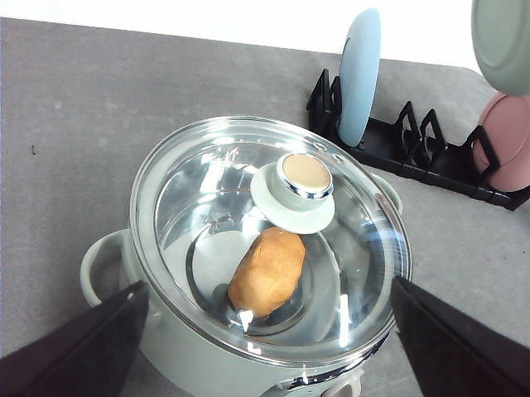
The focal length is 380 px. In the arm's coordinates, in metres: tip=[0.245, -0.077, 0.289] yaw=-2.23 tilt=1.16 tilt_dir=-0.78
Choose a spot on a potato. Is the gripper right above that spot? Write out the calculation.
Potato: at (267, 271)
Spot straight below the gripper: below the picture
Offset right in the picture ≈ 0.039 m
Offset up in the picture ≈ 0.119 m
Picture right, in the arm's axes = (cos(yaw), sin(yaw)) = (cos(-2.23), sin(-2.23)) = (-0.612, -0.790)
Picture up, in the arm's axes = (-sin(yaw), cos(yaw)) = (0.790, -0.612)
Move = offset right · picture right + offset up · picture up = 0.039 · (-0.612, -0.790) + 0.119 · (0.790, -0.612) = (0.070, -0.104) m
Target = tip + move = (0.245, -0.077) + (0.070, -0.104) = (0.315, -0.181) m
Distance to move = √(0.070² + (-0.104)²) = 0.125 m
Lined up (within 0.02 m)? 0.125 ≥ 0.02, so no
